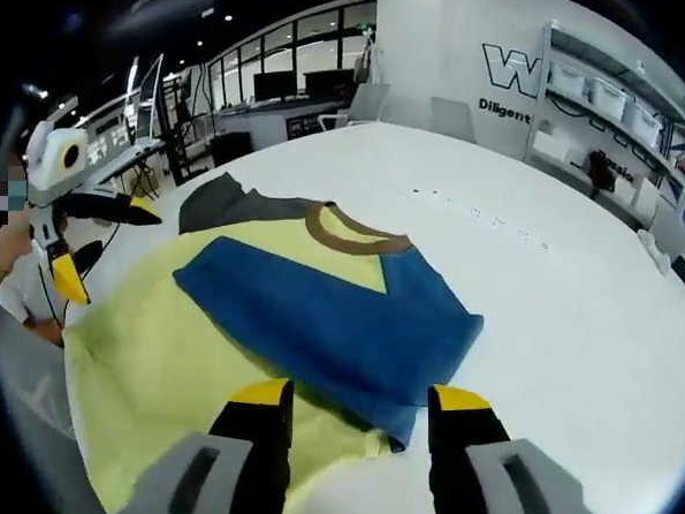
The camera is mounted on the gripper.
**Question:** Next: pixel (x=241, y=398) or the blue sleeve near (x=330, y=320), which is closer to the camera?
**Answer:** It looks like pixel (x=241, y=398) is nearer.

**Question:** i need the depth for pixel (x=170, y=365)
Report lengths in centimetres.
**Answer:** Approximately 15.2 cm.

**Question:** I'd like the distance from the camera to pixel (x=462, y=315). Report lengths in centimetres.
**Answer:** Roughly 18.1 cm.

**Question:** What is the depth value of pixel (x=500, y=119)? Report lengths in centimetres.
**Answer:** Maybe 168.1 cm.

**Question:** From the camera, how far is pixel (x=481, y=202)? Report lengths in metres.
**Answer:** I'd say 0.358 m.

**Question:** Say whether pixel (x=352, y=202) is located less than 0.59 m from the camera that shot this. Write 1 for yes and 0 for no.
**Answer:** 1

